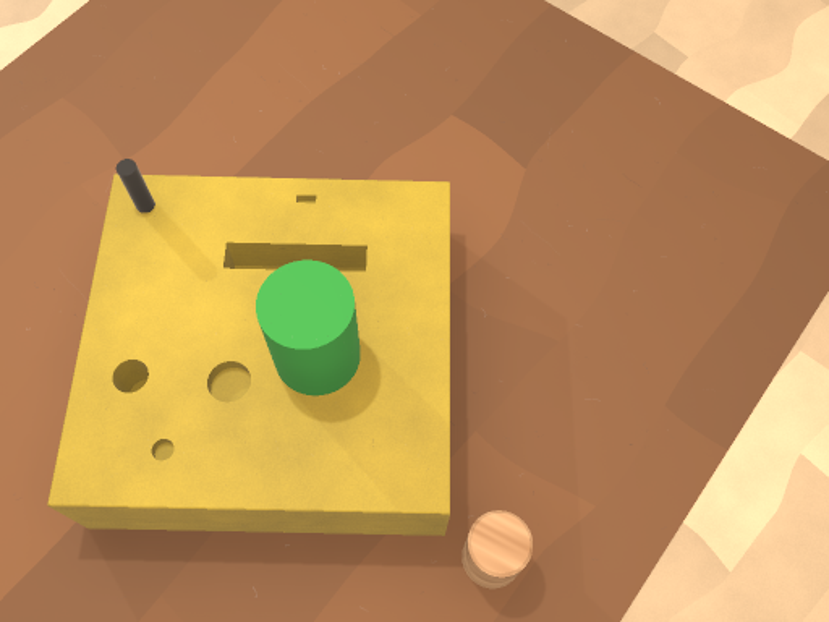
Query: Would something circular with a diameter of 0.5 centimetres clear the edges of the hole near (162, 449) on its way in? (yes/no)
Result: Yes
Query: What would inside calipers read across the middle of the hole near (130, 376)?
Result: Approximately 1.5 centimetres
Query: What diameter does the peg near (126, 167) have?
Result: Approximately 0.8 centimetres
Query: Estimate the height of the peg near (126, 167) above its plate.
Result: Approximately 2.9 centimetres
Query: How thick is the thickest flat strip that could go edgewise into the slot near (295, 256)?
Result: Approximately 1.3 centimetres
